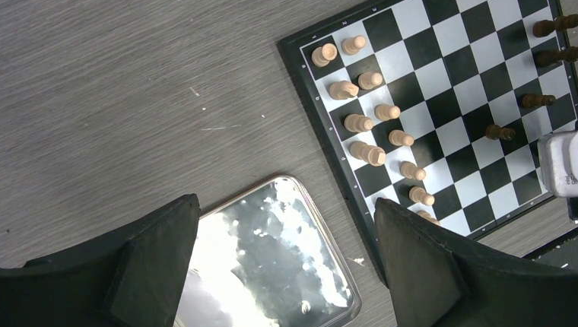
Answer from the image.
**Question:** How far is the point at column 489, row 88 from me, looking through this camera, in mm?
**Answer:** 334

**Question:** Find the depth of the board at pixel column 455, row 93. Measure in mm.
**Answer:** 329

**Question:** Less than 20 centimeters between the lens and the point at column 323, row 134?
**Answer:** No.

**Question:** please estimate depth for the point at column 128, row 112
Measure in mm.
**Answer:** 299

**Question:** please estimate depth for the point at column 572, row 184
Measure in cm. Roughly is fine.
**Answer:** 21

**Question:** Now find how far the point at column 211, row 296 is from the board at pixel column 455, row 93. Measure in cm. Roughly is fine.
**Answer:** 32

